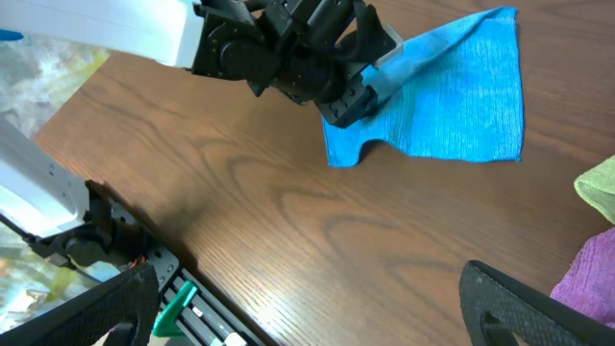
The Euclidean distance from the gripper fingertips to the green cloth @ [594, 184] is 15.6 in.
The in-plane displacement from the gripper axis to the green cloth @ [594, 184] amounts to 12.3 in right and 3.2 in down.
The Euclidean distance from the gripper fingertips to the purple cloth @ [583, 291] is 14.1 in.
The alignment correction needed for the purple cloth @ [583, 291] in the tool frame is 10.9 in right and 6.5 in down.
